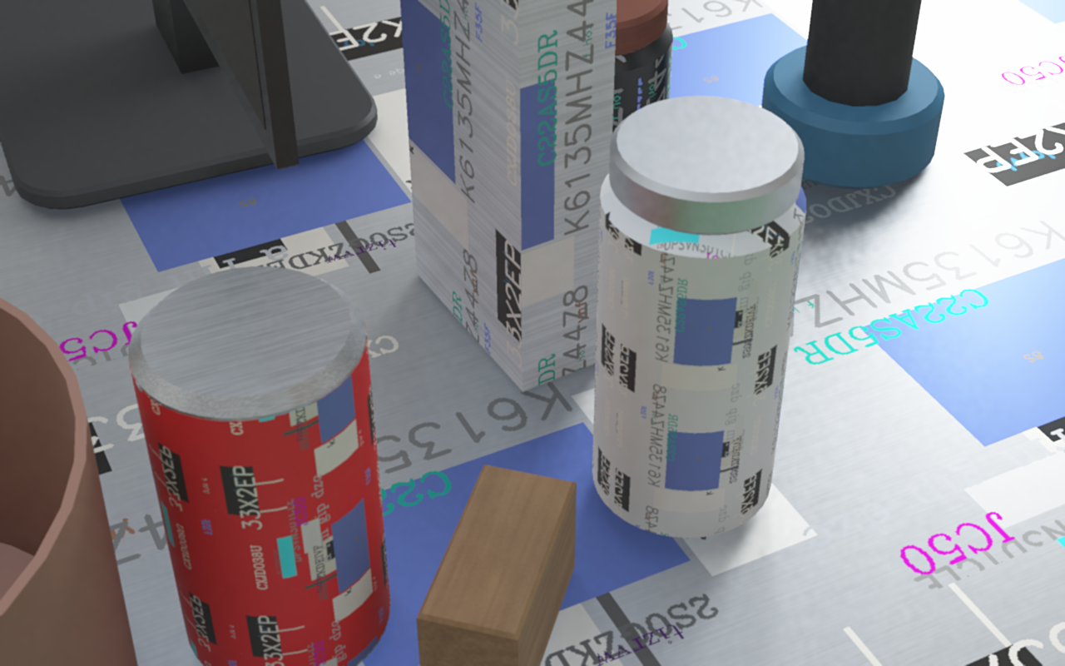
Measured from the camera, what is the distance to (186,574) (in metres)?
0.47

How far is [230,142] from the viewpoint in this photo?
2.384 feet

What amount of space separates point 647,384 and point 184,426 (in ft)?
0.49

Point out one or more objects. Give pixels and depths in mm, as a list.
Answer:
- jar [695,311]: 478 mm
- can [265,466]: 431 mm

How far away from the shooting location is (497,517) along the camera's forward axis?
1.629 feet

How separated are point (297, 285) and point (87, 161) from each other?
0.974 ft

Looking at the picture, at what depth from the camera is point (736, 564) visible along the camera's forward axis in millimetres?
537

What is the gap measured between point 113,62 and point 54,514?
34.0 cm

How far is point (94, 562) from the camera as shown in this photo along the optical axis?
421 millimetres

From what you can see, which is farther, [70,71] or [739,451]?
[70,71]

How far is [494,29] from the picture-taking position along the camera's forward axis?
1.719 ft

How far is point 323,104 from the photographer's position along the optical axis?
0.75 meters

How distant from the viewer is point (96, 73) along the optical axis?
77.6 cm

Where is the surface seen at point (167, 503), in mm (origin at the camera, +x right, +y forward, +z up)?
(-105, 455, -49)

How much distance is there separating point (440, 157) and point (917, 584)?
0.763 ft

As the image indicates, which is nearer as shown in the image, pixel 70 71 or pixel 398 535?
pixel 398 535

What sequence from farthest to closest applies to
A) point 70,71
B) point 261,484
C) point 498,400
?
point 70,71
point 498,400
point 261,484

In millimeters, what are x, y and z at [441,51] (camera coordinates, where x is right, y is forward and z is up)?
(-33, 567, 101)
